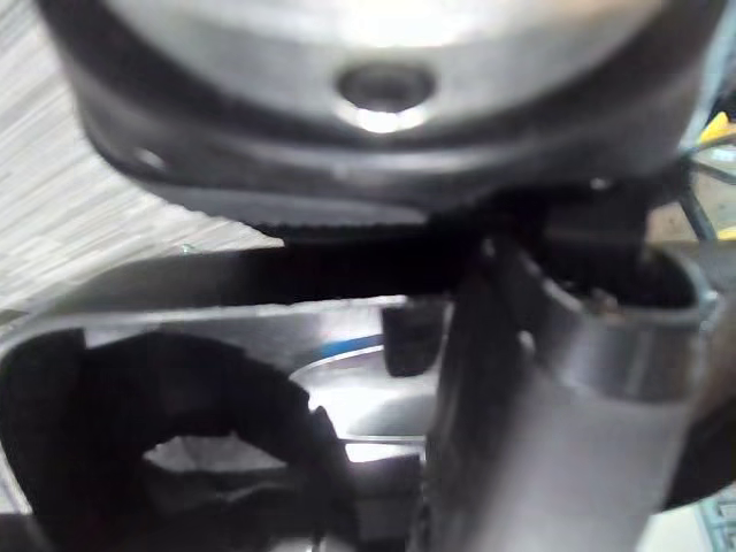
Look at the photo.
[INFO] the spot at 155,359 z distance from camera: 11 cm
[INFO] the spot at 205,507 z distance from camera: 11 cm
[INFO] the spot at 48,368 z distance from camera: 7 cm
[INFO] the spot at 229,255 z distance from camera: 7 cm
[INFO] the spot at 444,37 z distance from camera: 5 cm
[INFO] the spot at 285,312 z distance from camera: 7 cm
